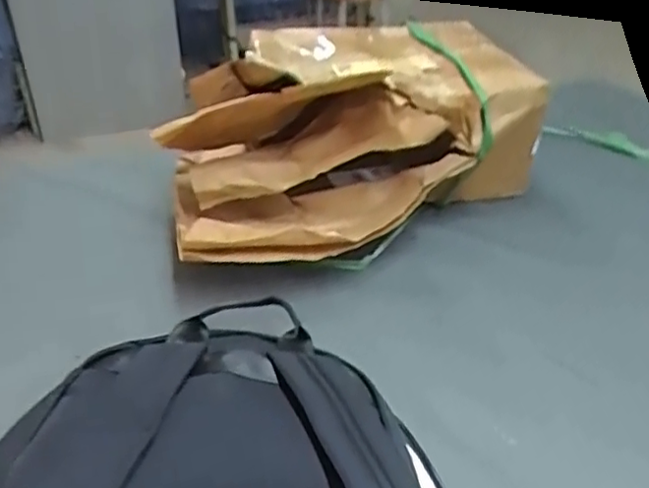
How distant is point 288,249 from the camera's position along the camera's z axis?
0.655 metres

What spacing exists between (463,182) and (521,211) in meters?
0.082

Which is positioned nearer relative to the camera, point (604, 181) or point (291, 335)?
point (291, 335)

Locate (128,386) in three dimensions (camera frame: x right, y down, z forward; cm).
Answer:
(-15.1, 10.9, 50.1)

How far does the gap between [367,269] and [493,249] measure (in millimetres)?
140

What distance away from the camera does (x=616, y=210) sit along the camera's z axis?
31.20 inches

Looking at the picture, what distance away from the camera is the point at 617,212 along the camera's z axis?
0.790 metres

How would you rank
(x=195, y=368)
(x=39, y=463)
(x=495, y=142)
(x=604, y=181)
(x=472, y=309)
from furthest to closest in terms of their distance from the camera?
(x=604, y=181), (x=495, y=142), (x=472, y=309), (x=195, y=368), (x=39, y=463)

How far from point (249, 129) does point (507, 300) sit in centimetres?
34.6

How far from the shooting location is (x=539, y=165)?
0.860 m

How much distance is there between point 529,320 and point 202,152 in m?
0.423

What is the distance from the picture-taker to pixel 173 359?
52.1cm

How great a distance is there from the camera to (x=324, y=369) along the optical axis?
522 mm

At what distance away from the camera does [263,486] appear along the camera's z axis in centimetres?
44.3

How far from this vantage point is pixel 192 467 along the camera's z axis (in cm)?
45.2

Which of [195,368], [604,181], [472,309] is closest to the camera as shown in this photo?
[195,368]

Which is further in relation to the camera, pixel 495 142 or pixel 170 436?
pixel 495 142

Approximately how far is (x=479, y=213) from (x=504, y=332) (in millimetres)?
171

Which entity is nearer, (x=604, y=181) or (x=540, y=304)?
(x=540, y=304)

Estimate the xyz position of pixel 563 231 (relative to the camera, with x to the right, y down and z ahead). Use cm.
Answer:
(27.8, -1.4, 75.6)

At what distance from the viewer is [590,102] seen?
0.957 m

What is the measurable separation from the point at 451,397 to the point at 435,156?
0.270 m

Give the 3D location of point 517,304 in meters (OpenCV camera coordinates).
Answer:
(0.197, 0.062, 0.664)
